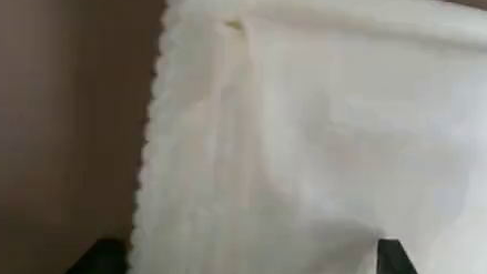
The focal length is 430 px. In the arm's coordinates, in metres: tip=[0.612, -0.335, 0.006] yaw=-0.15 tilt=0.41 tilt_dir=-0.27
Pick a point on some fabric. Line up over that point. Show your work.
Fabric: at (332, 113)
Spot straight below the gripper: (253, 245)
Offset right in the image ≈ 0.028 m
Offset up in the image ≈ 0.048 m
Image right, in the arm's axes = (cos(yaw), sin(yaw)) = (cos(-0.15), sin(-0.15)) = (0.989, -0.149)
Image up, in the arm's axes = (-sin(yaw), cos(yaw)) = (0.149, 0.989)
Move = offset right · image right + offset up · image up = 0.028 · (0.989, -0.149) + 0.048 · (0.149, 0.989) = (0.035, 0.043) m
Goal = tip + move = (0.612, -0.335) + (0.035, 0.043) = (0.647, -0.292) m
Length of the move = √(0.035² + 0.043²) = 0.055 m
Lined up to begin with (within 0.02 m)? 0.055 ≥ 0.02, so no
